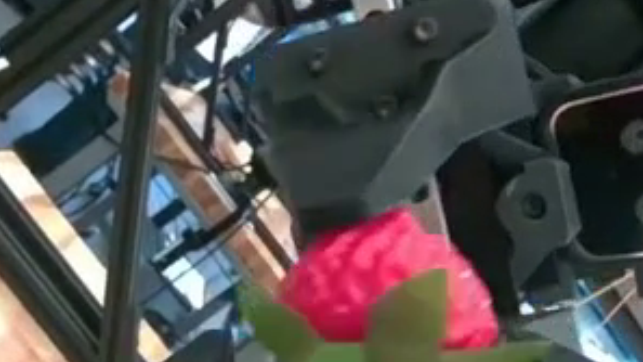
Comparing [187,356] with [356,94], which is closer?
[187,356]

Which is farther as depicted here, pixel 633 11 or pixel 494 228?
pixel 633 11

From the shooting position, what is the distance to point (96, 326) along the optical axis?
565 millimetres

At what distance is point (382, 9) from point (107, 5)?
15.78 inches

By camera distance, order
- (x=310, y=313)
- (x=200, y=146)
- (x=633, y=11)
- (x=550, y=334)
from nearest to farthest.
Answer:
(x=310, y=313) → (x=550, y=334) → (x=633, y=11) → (x=200, y=146)

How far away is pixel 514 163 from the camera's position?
0.567 ft

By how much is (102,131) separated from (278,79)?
1.523 meters

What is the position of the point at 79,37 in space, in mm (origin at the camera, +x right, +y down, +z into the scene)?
(-176, -103, 521)

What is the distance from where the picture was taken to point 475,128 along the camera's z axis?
14.3 centimetres

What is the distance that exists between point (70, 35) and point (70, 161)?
1.123 m

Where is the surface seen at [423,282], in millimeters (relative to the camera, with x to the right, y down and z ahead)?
(13, 13, 86)

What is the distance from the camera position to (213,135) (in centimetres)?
170.9

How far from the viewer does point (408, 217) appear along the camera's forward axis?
98 mm

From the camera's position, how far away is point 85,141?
1.586 m

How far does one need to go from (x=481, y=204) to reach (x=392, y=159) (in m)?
0.072

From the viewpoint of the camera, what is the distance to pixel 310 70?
0.156m

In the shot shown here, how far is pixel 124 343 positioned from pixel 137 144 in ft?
0.505

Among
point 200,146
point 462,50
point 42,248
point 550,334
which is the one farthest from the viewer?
point 200,146

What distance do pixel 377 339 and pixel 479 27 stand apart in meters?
0.083

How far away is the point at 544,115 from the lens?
0.183 meters

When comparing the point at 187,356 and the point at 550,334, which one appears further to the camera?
the point at 550,334

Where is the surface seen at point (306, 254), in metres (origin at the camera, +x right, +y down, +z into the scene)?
(-0.002, 0.010, 0.094)

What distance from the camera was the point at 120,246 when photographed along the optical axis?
1.735 ft
